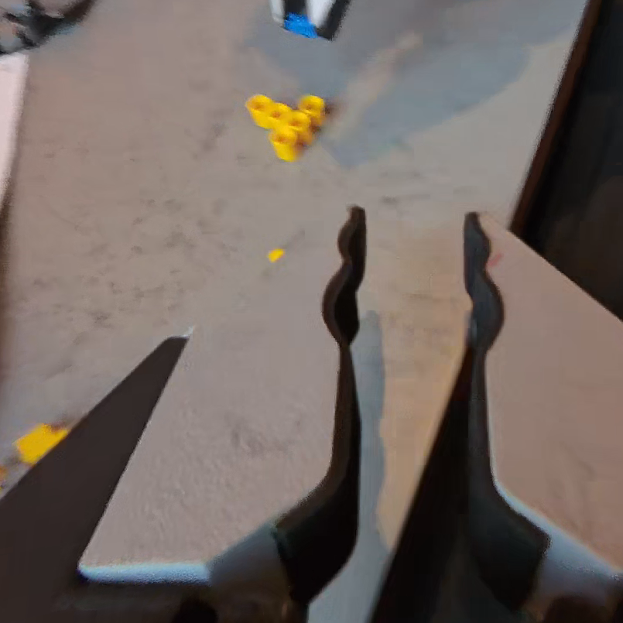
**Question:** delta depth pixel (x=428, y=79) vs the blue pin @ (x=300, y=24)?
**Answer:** Looks like 0.035 metres.

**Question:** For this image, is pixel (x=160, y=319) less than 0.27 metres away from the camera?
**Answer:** yep

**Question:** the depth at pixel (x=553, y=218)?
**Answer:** Somewhere near 0.270 metres.

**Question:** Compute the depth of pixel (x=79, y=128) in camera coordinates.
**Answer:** Around 0.242 metres.

